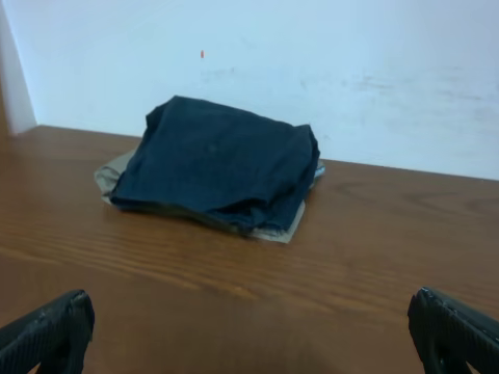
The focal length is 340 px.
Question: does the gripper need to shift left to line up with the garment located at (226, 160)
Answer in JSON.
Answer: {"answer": true}

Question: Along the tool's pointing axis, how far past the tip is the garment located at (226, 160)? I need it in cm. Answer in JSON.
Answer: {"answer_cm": 34.4}

